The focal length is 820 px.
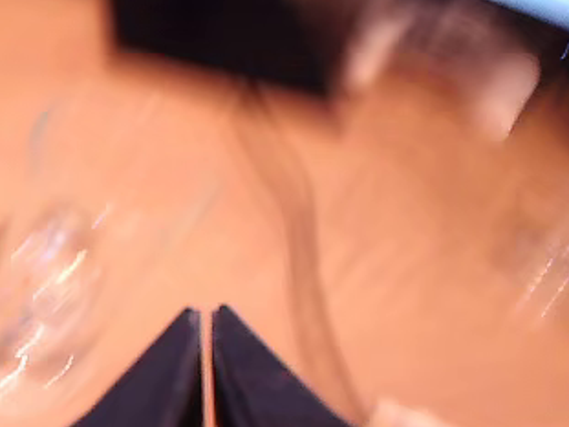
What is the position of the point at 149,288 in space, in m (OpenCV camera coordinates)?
(-0.062, 0.035, 0.379)

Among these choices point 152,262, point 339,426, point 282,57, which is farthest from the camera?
point 282,57

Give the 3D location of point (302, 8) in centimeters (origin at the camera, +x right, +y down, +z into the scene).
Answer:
(1.5, -16.2, 65.0)

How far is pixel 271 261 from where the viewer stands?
434 millimetres

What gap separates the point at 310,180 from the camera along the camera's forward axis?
1.643 ft

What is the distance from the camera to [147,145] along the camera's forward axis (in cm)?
44.7

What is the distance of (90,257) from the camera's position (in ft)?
1.224

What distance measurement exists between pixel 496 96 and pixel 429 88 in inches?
2.49

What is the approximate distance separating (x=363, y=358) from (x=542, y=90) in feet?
1.389

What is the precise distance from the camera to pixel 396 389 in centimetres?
41.7

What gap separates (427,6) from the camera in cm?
66.8

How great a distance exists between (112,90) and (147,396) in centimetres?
38.5

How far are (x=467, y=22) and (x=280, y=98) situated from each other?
0.693 ft

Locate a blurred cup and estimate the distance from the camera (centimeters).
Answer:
[37,297], 34.4 centimeters

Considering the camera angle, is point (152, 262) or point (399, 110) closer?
point (152, 262)

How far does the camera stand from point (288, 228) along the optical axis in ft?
1.509

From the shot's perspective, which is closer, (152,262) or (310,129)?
(152,262)

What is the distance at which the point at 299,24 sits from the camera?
627mm
